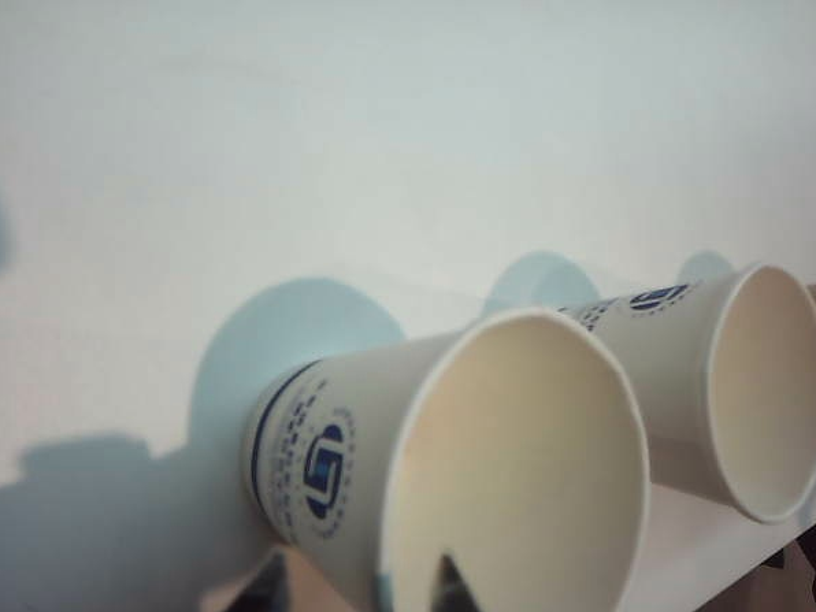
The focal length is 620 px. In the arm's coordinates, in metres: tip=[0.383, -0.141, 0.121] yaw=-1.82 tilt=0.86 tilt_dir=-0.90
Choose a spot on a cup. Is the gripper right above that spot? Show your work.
Cup: at (726, 359)
Going straight down, the gripper lands at: (353, 575)
Gap right in the picture ≈ 0.160 m
Gap up in the picture ≈ 0.047 m
Picture right, in the arm's axes = (cos(yaw), sin(yaw)) = (cos(-1.82), sin(-1.82)) = (-0.247, -0.969)
Picture up, in the arm's axes = (-sin(yaw), cos(yaw)) = (0.969, -0.247)
Move = gap right · picture right + gap up · picture up = 0.160 · (-0.247, -0.969) + 0.047 · (0.969, -0.247) = (0.006, -0.167) m
New position = tip + move = (0.383, -0.141) + (0.006, -0.167) = (0.389, -0.308) m
Length of the move = √(0.006² + (-0.167)²) = 0.167 m
Lined up (within 0.02 m)? 0.167 ≥ 0.02, so no
